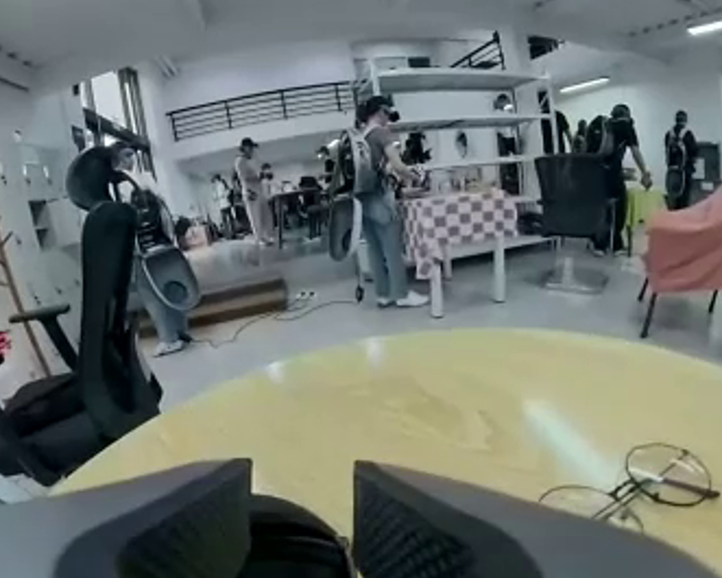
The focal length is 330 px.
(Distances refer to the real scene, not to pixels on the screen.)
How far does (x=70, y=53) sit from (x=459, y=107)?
5.533m

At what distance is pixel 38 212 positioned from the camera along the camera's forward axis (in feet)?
6.399

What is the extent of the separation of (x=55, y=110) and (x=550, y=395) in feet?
15.782

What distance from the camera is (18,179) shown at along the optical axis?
63.59 inches

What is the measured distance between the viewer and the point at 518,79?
3084 mm

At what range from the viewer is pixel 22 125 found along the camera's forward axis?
6.687 ft

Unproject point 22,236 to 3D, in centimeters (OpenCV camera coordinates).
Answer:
(-243.7, -42.4, 165.9)

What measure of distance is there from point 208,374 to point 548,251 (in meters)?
3.561

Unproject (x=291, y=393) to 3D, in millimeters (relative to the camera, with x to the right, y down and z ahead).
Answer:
(-62, 95, 284)

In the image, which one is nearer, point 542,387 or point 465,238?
point 542,387

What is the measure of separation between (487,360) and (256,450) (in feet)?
0.709

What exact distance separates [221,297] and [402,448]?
3001 mm

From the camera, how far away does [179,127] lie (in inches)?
198.19

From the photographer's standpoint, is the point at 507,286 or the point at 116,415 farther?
the point at 507,286

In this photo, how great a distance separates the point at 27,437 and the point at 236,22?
3691 mm

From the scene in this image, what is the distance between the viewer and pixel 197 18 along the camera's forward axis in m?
2.208

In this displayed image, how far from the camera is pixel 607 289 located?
2324 mm

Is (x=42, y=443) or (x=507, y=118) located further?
(x=507, y=118)

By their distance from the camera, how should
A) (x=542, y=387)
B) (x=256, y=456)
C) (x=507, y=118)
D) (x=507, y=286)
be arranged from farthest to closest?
(x=507, y=118)
(x=507, y=286)
(x=542, y=387)
(x=256, y=456)

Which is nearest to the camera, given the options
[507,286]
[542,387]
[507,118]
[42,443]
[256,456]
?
[256,456]

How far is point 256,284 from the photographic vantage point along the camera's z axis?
2964 millimetres

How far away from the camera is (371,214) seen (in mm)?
2279

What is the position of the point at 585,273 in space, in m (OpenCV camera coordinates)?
(1.942, -0.142, 2.653)
